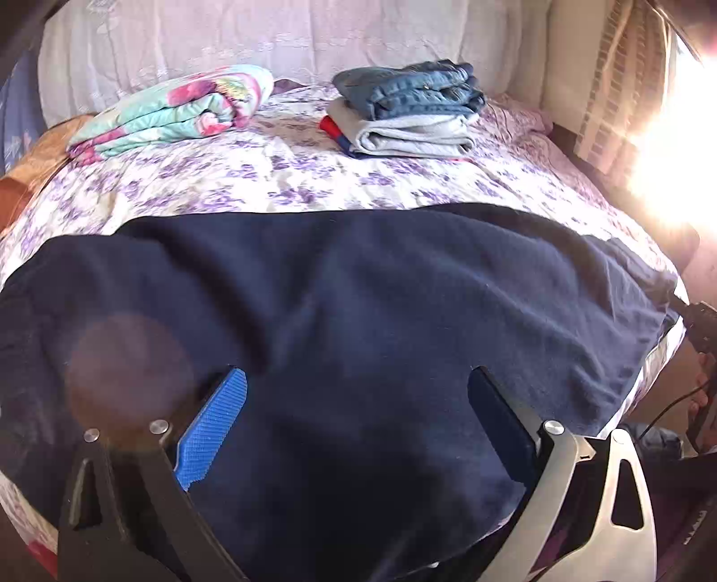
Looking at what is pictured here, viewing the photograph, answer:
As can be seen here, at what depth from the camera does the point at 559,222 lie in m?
0.331

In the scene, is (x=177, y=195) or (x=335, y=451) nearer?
(x=335, y=451)

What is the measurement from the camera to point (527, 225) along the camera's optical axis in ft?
0.626

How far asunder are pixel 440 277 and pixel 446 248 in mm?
24

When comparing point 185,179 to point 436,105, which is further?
point 436,105

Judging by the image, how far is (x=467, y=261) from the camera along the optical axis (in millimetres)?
161

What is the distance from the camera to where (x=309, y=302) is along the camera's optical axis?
128 mm

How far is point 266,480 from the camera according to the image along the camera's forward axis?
8.4cm

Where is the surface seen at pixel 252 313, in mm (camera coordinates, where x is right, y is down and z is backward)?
(-47, 9, -120)

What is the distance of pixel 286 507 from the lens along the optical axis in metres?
0.079

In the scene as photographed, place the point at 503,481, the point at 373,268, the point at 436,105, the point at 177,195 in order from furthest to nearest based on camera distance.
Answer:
the point at 436,105
the point at 177,195
the point at 373,268
the point at 503,481

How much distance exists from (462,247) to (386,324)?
76 millimetres

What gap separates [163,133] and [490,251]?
53.6 centimetres

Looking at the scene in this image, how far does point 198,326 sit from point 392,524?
0.396 feet

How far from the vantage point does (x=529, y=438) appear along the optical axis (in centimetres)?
6.2

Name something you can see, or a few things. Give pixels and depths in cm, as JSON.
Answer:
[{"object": "purple-flowered cover", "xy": [278, 178], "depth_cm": 27.6}, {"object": "folded floral blanket", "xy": [175, 107], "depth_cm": 32.7}]

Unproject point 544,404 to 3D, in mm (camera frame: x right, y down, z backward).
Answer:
(105, 62, -118)

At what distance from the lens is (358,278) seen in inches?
5.59
